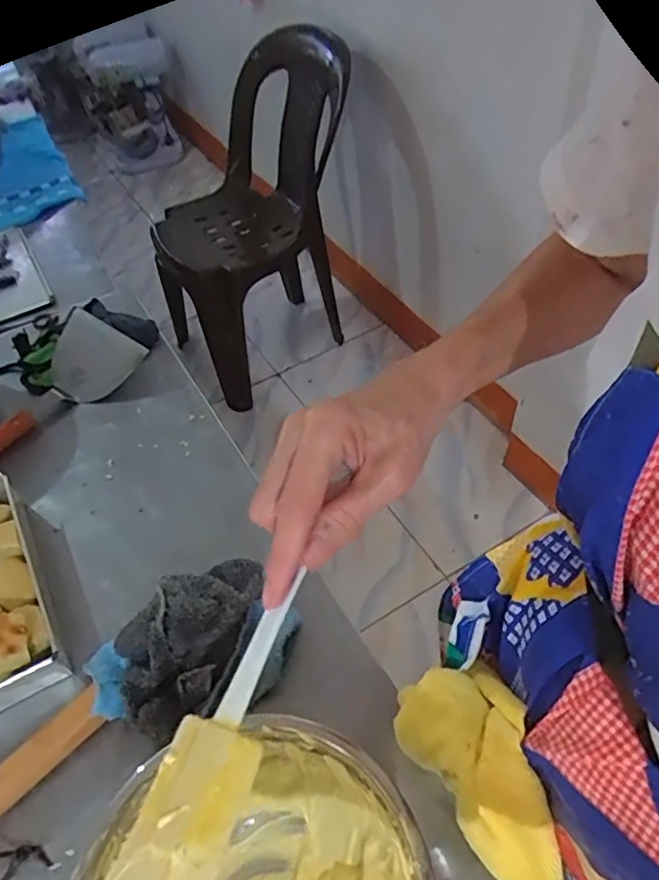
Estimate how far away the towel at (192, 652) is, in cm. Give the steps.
Opposite edges: (93, 710), (297, 613)
Physical size ≈ 17.8 cm
Size in the image = √((297 - 93)² + (710 - 613)²) = 226 px
Focal length ≈ 620 px
Distance from the camera = focal length · physical size / size in the image = 620 · 17.8 / 226 = 48.8 cm
